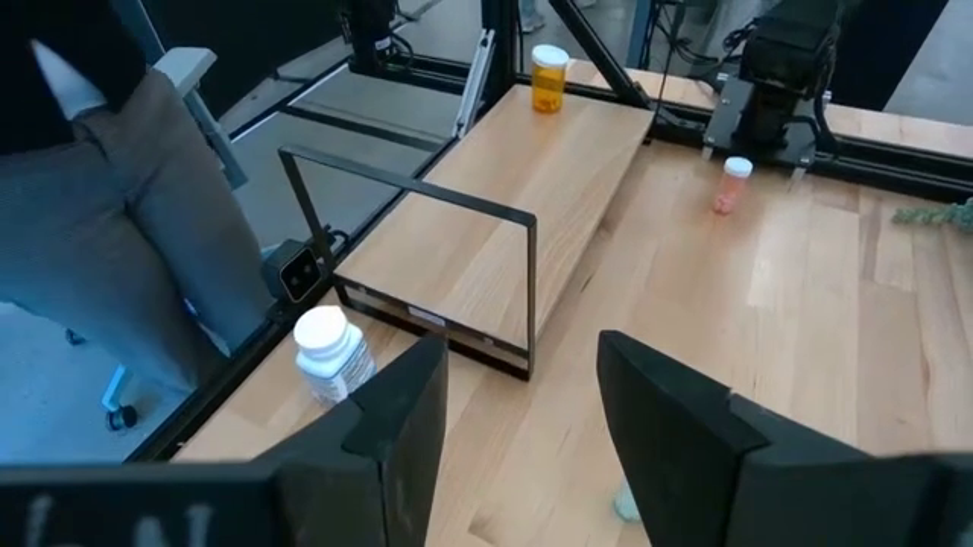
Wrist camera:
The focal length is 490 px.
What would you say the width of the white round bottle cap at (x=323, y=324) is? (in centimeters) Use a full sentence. The white round bottle cap at (x=323, y=324) has a width of 3.8 centimeters.
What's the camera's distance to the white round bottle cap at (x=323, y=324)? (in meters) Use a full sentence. Along the camera's viewing axis, the white round bottle cap at (x=323, y=324) is 0.367 meters out.
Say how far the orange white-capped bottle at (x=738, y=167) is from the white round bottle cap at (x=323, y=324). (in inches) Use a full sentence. The estimated distance from the white round bottle cap at (x=323, y=324) to the orange white-capped bottle at (x=738, y=167) is 17.4 inches.
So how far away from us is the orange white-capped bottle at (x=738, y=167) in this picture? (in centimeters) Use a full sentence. The z-distance from the camera to the orange white-capped bottle at (x=738, y=167) is 51.5 centimeters.
